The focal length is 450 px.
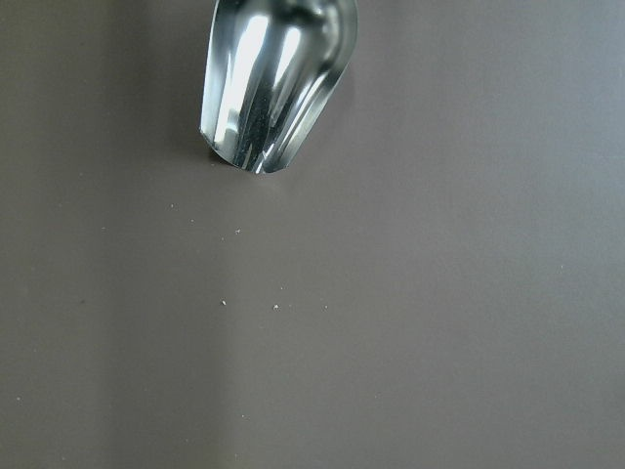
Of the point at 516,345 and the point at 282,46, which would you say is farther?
the point at 516,345

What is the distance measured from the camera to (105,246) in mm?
339

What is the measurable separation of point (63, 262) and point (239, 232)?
0.438ft

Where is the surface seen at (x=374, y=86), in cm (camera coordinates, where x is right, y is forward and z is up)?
(4.6, 34.1, 11.1)

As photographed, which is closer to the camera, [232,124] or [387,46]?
[232,124]

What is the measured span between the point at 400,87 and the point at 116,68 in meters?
0.214

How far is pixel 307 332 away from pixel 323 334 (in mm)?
13

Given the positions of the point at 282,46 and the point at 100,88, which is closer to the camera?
the point at 282,46

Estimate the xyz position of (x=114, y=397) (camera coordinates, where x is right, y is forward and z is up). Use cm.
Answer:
(-15.0, 34.1, -12.4)

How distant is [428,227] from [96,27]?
29.1 cm

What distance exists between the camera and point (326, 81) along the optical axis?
0.311 m

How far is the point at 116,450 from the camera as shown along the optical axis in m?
0.341

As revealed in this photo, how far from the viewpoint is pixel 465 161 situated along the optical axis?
0.344 metres

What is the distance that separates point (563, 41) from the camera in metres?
0.344

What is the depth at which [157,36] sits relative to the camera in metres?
0.337

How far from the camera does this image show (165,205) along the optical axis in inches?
13.37

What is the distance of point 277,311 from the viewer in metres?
0.342

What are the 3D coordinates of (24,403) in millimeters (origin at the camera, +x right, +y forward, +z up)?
(-218, 339, -128)

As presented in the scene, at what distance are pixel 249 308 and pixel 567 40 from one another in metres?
0.317

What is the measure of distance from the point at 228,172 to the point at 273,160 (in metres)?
0.041

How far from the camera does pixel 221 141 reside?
0.321 m
